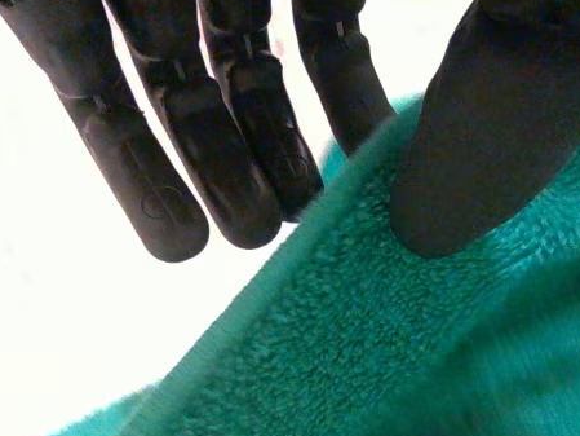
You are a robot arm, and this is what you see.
Question: Is the spot at pixel <417, 53> at less than 1000 millimeters from the camera? Reply YES or NO.
Answer: YES

Question: In this image, is the spot at pixel <27, 352> over 600 millimeters away from the camera? Reply YES or NO.
Answer: NO

Question: quick q: the spot at pixel <222, 278> farther from cam than the spot at pixel <442, 31>? Reply YES or NO.
Answer: NO

Question: Give the depth of the spot at pixel <7, 146> relative to the camera. Use mm.
Answer: 485

Question: What distance separates the spot at pixel <27, 352> from the spot at pixel <7, 146> (mm)?
Answer: 198

Question: Let me know the depth of the spot at pixel <424, 39>. Use mm.
Answer: 659

